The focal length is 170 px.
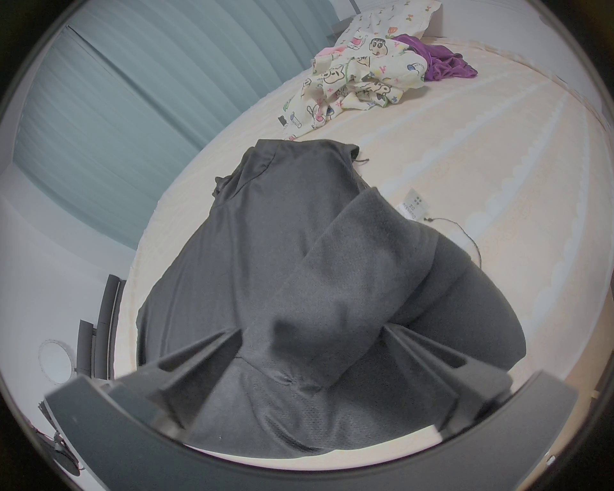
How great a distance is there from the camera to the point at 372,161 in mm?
161

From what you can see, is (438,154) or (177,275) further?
(177,275)

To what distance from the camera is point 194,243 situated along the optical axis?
263 mm

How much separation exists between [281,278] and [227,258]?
0.095 m

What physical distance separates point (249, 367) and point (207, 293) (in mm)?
115

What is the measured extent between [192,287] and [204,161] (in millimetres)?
683

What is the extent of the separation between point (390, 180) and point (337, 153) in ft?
0.231

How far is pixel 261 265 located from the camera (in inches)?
6.51

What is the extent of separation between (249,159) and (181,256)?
22.4cm

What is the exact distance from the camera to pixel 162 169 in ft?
3.898

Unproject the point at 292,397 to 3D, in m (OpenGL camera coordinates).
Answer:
(-0.010, -0.104, -0.089)

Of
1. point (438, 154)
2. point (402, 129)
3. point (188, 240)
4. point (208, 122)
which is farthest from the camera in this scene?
point (208, 122)

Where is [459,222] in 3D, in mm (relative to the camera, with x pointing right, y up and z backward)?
(115, 17, -96)

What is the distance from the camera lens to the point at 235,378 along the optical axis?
114mm

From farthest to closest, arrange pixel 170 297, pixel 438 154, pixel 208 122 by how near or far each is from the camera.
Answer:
pixel 208 122 → pixel 170 297 → pixel 438 154

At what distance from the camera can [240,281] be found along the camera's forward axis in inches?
6.62

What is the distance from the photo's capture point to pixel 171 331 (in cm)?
19.6

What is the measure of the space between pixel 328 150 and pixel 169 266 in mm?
376

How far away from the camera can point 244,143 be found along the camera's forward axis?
41.6 centimetres

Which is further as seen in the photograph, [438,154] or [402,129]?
[402,129]

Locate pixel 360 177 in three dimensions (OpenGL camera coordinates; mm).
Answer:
(54, 67, -152)

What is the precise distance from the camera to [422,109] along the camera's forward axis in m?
0.159

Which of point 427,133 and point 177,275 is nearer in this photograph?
point 427,133
